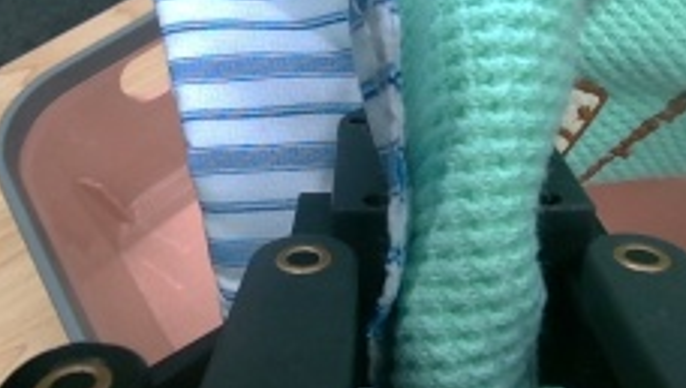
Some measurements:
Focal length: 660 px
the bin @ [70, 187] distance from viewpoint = 30 centimetres.
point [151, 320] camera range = 30 centimetres.
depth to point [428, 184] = 8 centimetres.
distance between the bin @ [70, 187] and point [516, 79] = 26 centimetres.
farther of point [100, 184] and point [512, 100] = Point [100, 184].
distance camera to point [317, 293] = 7 centimetres.
